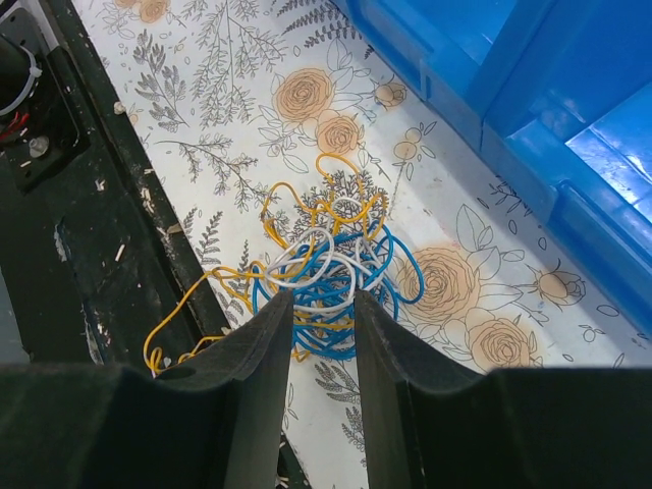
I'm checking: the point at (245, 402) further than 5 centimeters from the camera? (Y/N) Y
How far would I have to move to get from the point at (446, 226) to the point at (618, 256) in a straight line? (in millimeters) Approx. 81 millimeters
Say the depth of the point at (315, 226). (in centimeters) Approx. 22.8 centimeters
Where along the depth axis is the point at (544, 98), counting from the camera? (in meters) Approx. 0.143 meters
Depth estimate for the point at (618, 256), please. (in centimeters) Approx. 13.9 centimeters
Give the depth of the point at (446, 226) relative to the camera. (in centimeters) Approx. 20.7 centimeters
